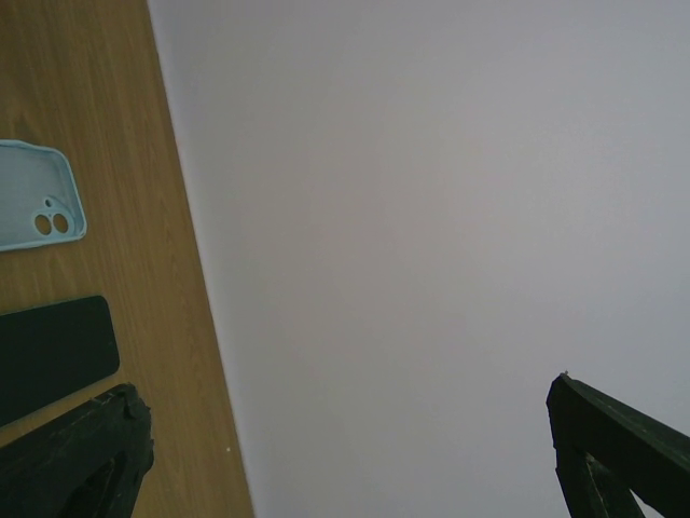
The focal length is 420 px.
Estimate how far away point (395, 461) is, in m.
0.575
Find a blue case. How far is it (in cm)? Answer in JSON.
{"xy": [41, 210], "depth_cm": 32.7}
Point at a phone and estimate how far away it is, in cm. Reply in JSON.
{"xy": [58, 348], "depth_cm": 31.5}
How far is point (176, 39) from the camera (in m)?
0.554
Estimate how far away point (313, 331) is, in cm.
57.2
